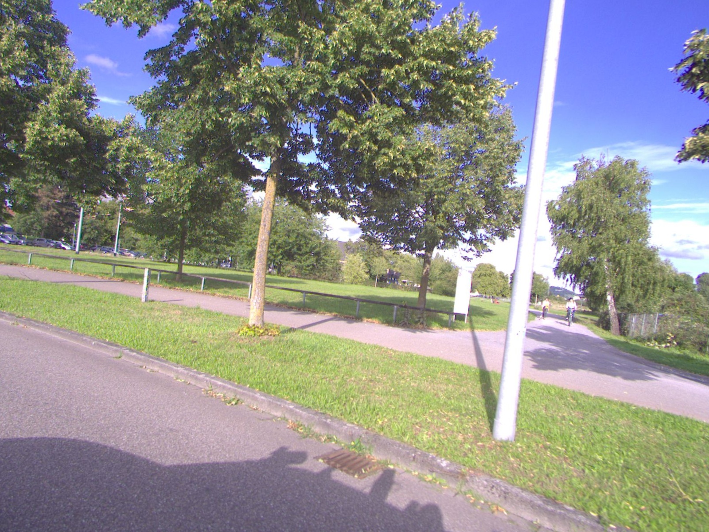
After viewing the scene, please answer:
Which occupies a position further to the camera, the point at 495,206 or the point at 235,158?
the point at 495,206

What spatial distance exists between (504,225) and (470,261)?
330 cm

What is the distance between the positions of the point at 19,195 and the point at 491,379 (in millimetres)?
26492

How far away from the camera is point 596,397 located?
23.4ft

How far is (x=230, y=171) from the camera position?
29.6ft

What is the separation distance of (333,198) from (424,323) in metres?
6.40

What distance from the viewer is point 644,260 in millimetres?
29252

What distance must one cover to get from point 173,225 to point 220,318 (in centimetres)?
936

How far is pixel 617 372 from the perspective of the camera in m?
9.90

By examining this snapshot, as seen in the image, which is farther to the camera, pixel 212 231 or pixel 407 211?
pixel 212 231

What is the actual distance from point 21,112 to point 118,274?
1038cm

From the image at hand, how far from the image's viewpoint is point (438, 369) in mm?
7914

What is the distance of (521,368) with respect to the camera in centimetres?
445

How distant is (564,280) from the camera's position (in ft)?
114

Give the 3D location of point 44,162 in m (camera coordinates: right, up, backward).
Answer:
(-8.57, 2.77, -11.92)

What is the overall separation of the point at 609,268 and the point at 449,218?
65.7 feet

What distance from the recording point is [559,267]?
32.5m

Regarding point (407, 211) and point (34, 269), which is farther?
point (34, 269)

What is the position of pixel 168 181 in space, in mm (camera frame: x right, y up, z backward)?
(-4014, 1743, -9356)

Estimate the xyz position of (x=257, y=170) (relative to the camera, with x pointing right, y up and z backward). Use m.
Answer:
(-2.14, 2.02, -9.57)

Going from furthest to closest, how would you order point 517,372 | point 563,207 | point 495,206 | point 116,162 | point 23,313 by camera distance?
point 563,207, point 495,206, point 116,162, point 23,313, point 517,372

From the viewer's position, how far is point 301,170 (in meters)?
9.36

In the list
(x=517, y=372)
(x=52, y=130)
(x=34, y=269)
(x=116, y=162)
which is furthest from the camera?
(x=34, y=269)
